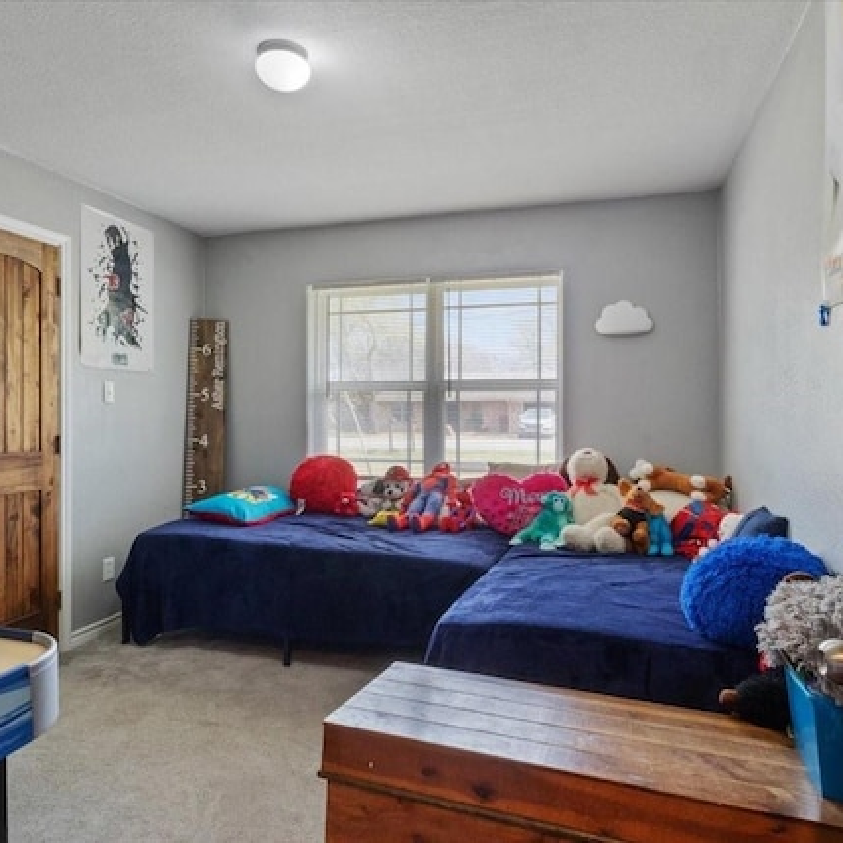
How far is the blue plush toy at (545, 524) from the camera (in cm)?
312.9
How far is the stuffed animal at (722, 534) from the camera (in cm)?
255.0
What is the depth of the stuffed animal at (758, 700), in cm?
133.4
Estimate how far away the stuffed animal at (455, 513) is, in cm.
343.2
